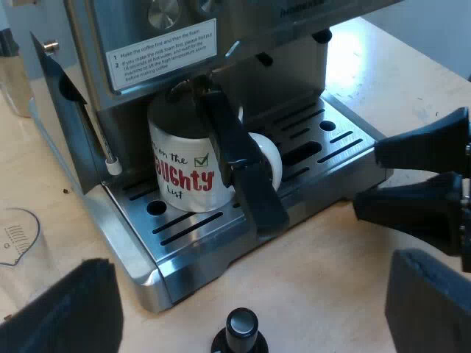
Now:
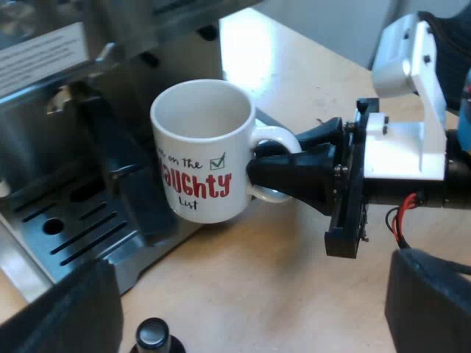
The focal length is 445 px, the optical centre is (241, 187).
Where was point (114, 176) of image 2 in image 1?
[231, 167]
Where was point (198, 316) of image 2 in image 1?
[281, 314]
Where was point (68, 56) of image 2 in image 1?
[201, 50]
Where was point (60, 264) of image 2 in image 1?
[161, 243]
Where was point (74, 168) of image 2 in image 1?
hidden
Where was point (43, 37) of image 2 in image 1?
[183, 30]
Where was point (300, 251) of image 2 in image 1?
[390, 265]
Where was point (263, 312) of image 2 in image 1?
[347, 321]
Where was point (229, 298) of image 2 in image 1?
[313, 302]
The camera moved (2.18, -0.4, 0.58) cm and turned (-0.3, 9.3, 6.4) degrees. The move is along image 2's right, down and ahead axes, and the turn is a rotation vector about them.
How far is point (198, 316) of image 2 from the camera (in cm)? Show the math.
Match in image 1: (281, 314)
Lens distortion: small
Corrected for the turn = (281, 314) rotated by (0.3, -9.3, -6.4) degrees = (222, 310)
Shift in x = 222 - 198 = 24 px
Pixels from centre = 222 - 241 = -19 px
Depth = (focal length · move right - pixels from centre · move ahead) / shift = (445 · 2.18 - (-19) · 0.58) / 24 = (970.1 - (-11.02)) / 24 = 981.12 / 24 = 40.9 cm
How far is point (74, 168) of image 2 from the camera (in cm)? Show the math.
Match in image 1: hidden, so can't triangulate
Depth by eye ≈ 44.7 cm
